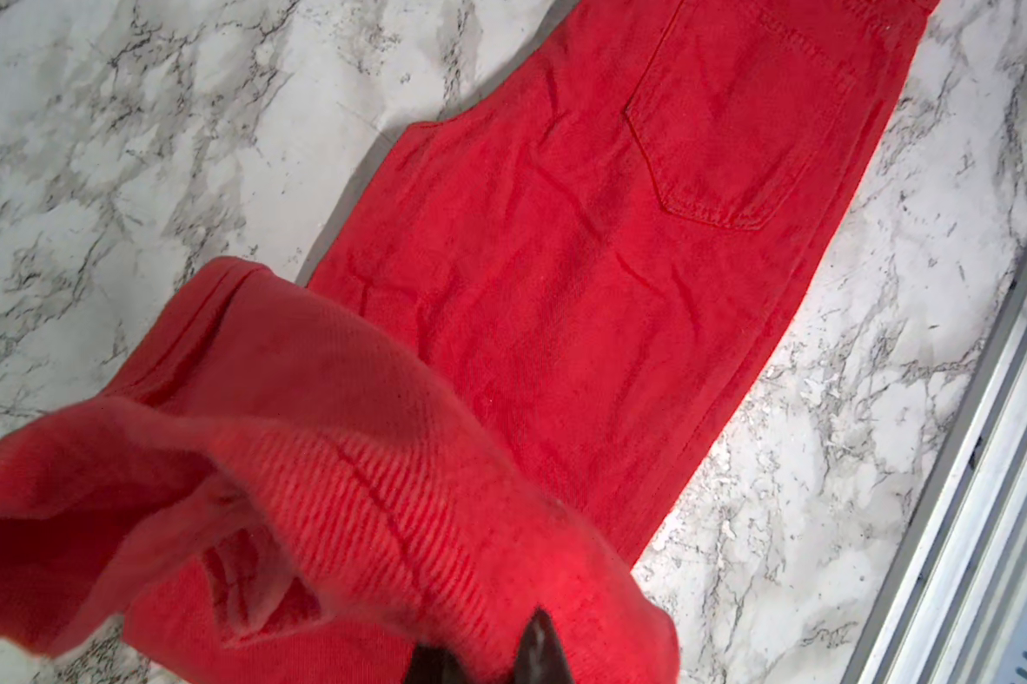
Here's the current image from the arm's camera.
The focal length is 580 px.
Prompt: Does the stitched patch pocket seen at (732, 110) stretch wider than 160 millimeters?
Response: No

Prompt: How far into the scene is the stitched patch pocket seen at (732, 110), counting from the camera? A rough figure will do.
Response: About 36 centimeters

